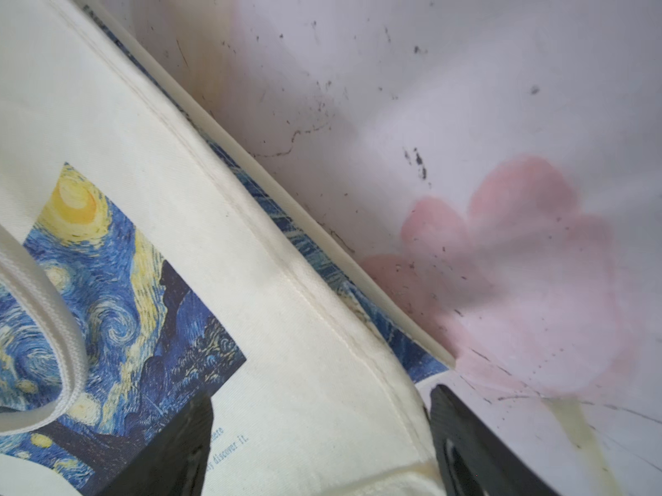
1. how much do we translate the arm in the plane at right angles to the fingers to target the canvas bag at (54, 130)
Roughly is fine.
left by 13cm / up by 7cm
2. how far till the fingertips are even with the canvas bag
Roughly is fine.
8cm
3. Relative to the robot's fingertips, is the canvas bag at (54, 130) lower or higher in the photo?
higher
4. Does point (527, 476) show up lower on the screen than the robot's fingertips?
yes
